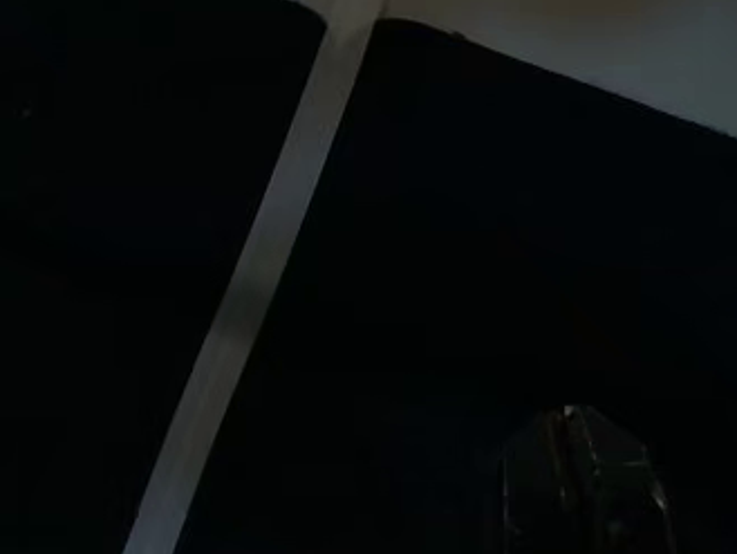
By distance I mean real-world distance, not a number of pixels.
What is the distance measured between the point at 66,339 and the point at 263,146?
0.651 feet

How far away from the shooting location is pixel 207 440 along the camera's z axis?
2.142ft

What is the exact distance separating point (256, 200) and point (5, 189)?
185 mm

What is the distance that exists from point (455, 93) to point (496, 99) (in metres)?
0.031

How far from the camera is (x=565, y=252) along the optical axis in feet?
2.141

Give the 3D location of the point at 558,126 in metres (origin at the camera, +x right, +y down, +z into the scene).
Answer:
(0.145, -0.113, 0.673)

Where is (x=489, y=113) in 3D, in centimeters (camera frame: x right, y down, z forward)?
(9.3, -12.3, 68.0)

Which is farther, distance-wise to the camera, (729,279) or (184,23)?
(184,23)

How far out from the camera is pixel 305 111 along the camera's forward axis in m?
0.696

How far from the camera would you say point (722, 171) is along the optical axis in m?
0.654

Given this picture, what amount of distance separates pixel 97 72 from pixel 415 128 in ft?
0.801

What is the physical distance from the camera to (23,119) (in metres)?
0.720

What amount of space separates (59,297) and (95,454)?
117 mm

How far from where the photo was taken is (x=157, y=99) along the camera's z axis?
712 mm

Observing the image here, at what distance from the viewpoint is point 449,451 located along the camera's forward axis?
2.074 feet

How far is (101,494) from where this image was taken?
0.653 metres

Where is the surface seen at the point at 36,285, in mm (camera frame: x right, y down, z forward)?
(-236, 7, 691)

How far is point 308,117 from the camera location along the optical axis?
69.5cm

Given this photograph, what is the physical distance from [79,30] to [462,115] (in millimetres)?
299
